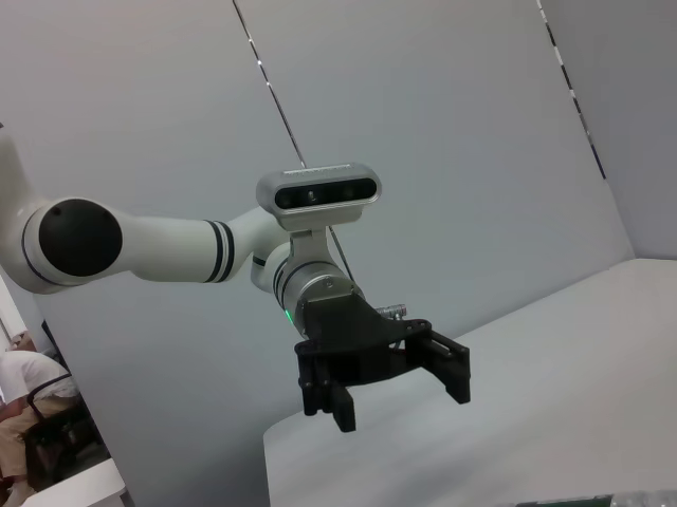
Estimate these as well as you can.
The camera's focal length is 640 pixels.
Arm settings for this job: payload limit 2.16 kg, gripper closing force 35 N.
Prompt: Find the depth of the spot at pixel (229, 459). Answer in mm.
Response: 939

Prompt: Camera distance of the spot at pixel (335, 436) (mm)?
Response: 773

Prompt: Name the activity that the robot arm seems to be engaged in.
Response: Hovering over a table, task unclear

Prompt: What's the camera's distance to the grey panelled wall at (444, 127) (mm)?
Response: 929

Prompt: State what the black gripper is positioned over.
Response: The black gripper is over a white table surface.

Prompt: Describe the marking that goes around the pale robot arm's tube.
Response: Dark stripes run around the tube.

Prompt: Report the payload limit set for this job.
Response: 2.16 kg

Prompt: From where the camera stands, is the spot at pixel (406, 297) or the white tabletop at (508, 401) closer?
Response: white tabletop at (508, 401)

